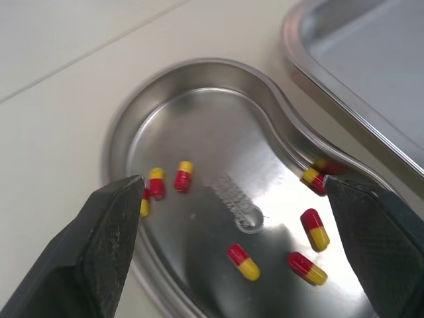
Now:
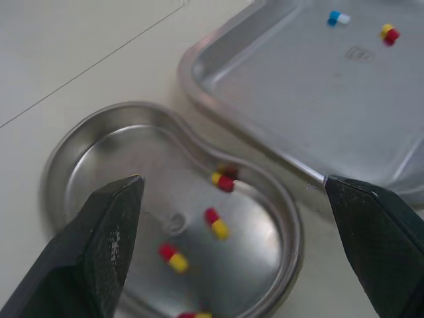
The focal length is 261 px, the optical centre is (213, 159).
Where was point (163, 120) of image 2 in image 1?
[256, 89]
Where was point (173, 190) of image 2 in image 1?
[253, 178]
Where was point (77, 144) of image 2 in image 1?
[149, 99]
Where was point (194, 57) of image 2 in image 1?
[307, 12]
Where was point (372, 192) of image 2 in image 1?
on the gripper
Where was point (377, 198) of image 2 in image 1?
on the gripper
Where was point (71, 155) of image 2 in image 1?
[142, 111]
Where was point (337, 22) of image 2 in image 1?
out of view
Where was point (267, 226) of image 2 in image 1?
hidden
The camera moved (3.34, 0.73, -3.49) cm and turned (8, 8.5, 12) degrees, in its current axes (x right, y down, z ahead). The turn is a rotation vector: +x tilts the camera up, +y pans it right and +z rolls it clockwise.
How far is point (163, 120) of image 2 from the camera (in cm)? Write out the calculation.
Same point in image 1: (256, 89)
Lens distortion: small
With the camera's turn undone = (256, 89) rotated by (-8, -8.5, -12) degrees = (205, 124)
Shift in x = 205 - 163 = 42 px
Pixels from centre = 205 - 213 = -8 px
Depth = (focal length · move right - pixels from centre · move ahead) / shift = (261 · 3.34 - (-8) · (-3.49)) / 42 = (871.74 - 27.92) / 42 = 843.82 / 42 = 20.1 cm
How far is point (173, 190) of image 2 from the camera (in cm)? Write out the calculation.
Same point in image 1: (253, 178)
Lens distortion: small
With the camera's turn undone = (253, 178) rotated by (-8, -8.5, -12) degrees = (221, 210)
Shift in x = 221 - 173 = 48 px
Pixels from centre = 221 - 213 = 8 px
Depth = (focal length · move right - pixels from centre · move ahead) / shift = (261 · 3.34 - 8 · (-3.49)) / 48 = (871.74 - (-27.92)) / 48 = 899.66 / 48 = 18.7 cm
